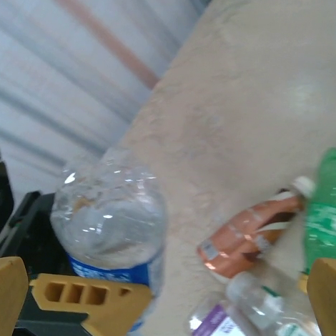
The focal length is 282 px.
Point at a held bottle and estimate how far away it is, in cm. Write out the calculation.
Position in the image: (113, 222)
Edges: (51, 213), (166, 224)
Apparent size = sqrt((166 - 51)^2 + (224 - 213)^2) = 116 px
Real size: about 6.5 cm
Depth = focal length * real size / apparent size = 282 * 6.5 / 116 = 15.8 cm
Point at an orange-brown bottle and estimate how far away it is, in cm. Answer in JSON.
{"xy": [252, 231], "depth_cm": 32.9}
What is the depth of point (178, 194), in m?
0.49
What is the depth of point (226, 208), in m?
0.42
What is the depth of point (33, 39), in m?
0.54
